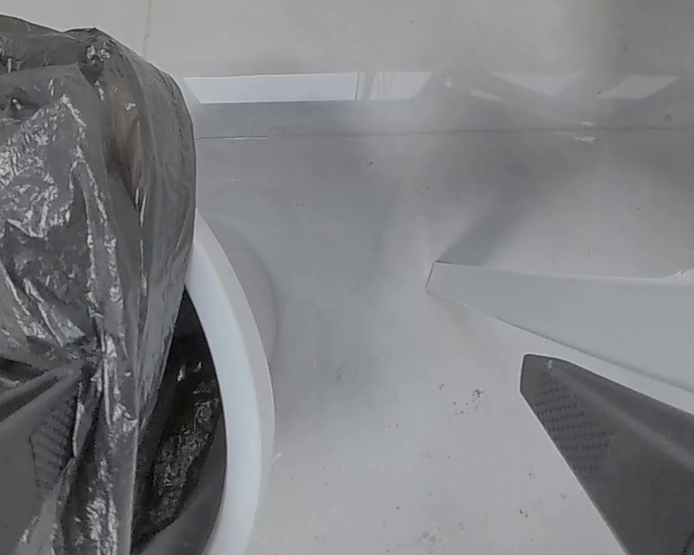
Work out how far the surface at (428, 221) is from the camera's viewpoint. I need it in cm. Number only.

37.8

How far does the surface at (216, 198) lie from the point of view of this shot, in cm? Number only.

36.8

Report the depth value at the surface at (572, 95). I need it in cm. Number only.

37.5

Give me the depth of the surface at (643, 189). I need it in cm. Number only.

38.6

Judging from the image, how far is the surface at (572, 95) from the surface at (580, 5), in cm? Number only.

10.5

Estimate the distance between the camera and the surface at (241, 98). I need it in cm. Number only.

36.1

